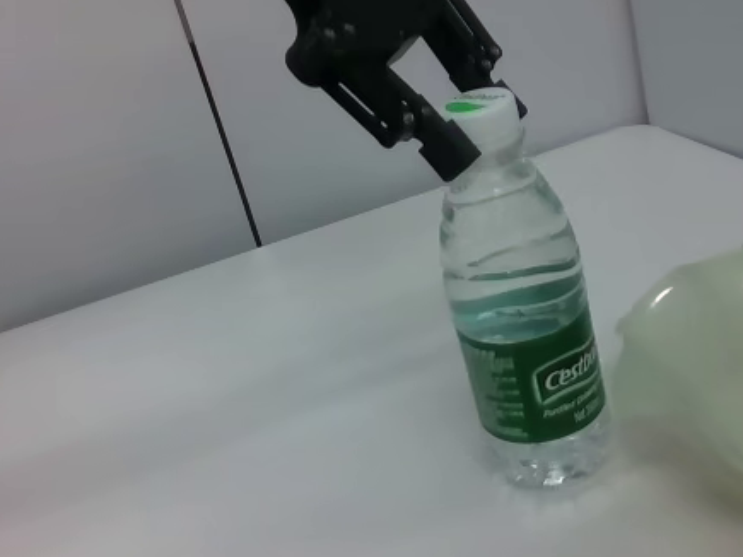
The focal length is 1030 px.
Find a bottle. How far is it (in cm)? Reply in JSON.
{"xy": [532, 318], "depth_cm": 42.5}
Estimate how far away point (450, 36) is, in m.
0.43
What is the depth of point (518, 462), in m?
0.47
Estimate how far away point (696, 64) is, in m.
0.83
